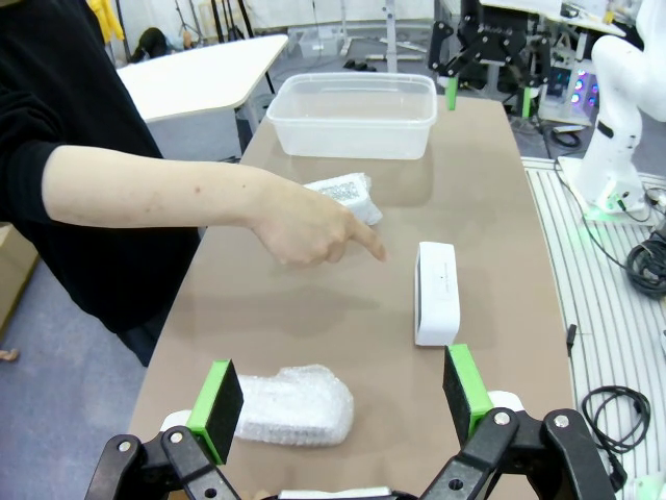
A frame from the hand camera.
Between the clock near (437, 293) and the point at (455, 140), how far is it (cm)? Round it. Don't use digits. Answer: forty-five centimetres
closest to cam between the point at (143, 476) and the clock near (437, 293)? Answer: the point at (143, 476)
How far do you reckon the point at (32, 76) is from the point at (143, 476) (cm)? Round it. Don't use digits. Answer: fifty-three centimetres
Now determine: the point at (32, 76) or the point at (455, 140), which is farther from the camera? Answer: the point at (455, 140)
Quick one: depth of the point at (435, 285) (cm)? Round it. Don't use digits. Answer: forty-six centimetres
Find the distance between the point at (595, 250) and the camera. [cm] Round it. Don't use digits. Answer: seventy-one centimetres
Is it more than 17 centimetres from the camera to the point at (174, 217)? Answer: yes
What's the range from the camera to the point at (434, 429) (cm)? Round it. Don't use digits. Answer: forty-two centimetres
